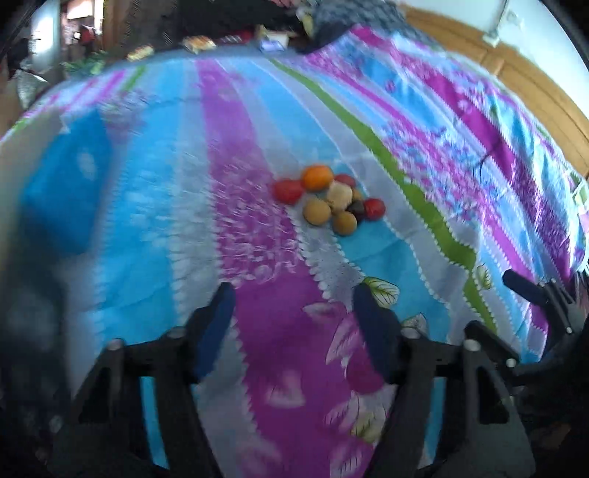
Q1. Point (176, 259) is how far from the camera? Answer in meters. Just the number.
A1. 0.166

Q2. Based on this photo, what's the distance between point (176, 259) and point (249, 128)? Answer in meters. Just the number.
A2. 0.225

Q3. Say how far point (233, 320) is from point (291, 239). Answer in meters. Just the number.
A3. 0.089

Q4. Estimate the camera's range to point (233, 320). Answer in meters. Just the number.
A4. 0.150

